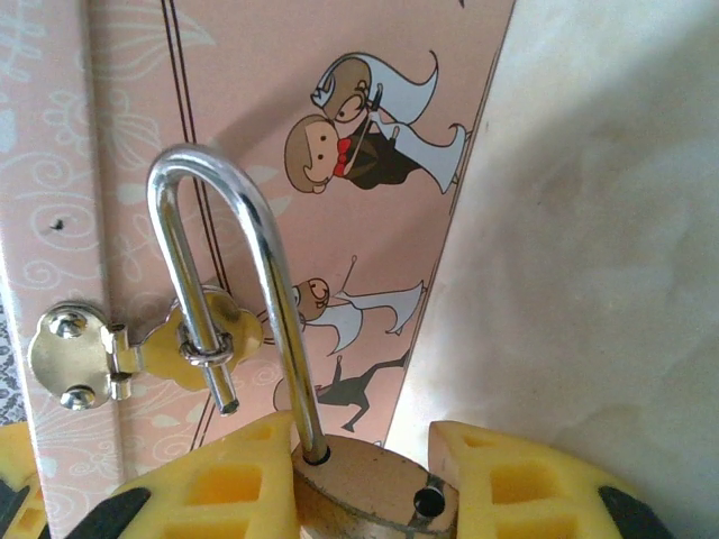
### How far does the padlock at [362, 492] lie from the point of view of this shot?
73 mm

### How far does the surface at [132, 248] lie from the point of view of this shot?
71 mm

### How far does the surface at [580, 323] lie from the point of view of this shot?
75 mm

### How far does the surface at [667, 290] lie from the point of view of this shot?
62 mm

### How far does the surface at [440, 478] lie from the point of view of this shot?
70 mm

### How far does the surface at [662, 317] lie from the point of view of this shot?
63 mm

